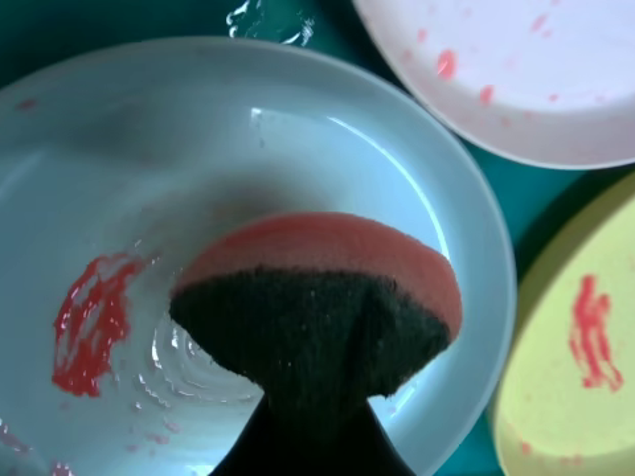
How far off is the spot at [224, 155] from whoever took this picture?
About 12.0 cm.
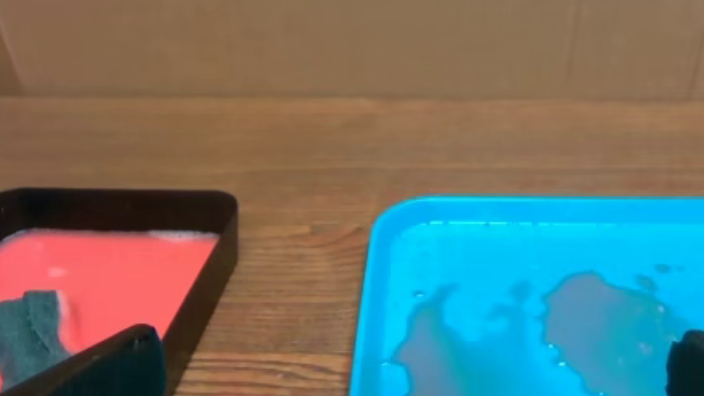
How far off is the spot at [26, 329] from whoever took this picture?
About 30.1 cm.
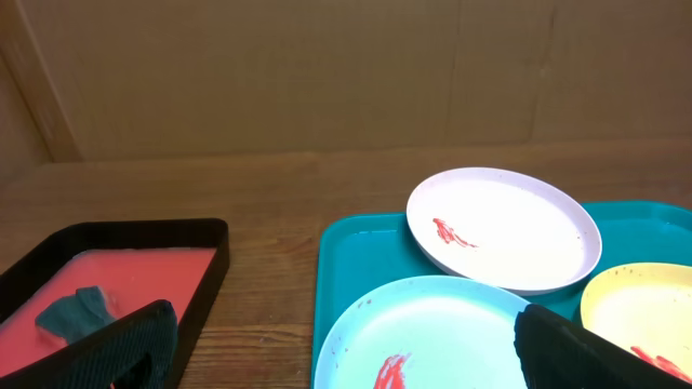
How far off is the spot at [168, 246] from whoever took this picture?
About 38.0 cm.
